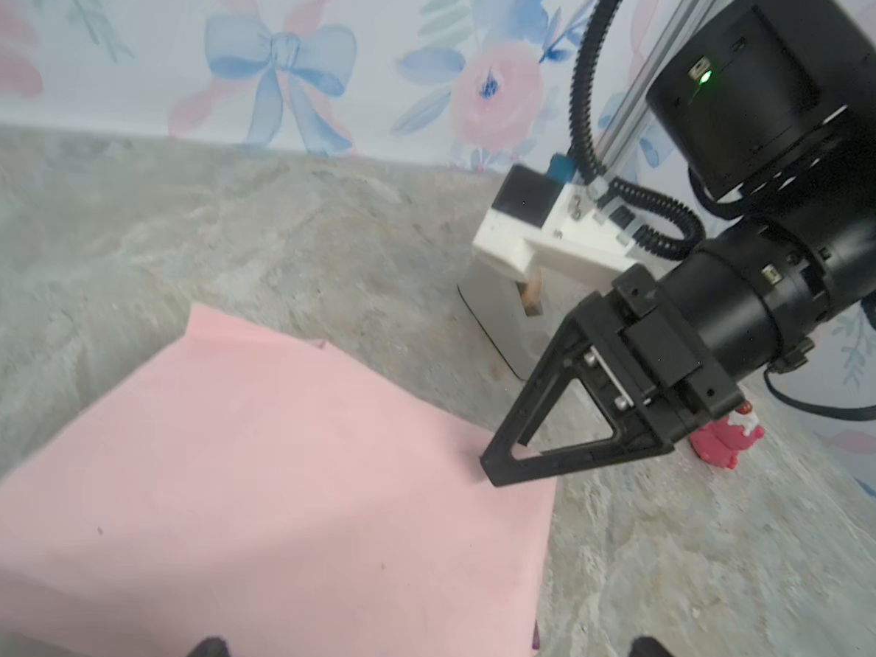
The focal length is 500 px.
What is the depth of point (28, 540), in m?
0.163
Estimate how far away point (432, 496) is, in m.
0.227
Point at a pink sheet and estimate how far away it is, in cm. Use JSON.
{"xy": [261, 501], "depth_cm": 19.9}
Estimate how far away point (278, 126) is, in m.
0.514
